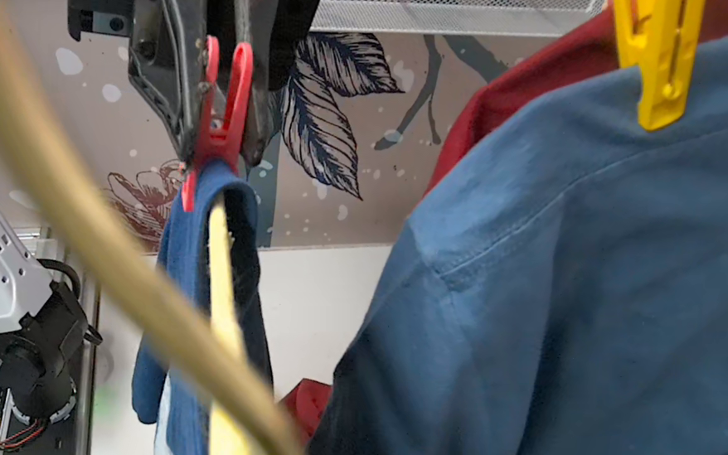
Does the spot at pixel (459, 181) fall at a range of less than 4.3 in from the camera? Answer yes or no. No.
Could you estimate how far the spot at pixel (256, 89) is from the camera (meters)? 0.186 m.
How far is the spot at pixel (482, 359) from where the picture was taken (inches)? 9.7 in.
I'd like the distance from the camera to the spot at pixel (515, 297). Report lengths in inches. 9.4 in.
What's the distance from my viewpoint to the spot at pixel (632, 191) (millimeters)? 246 mm.
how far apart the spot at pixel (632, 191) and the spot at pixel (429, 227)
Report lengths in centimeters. 7.5 cm.
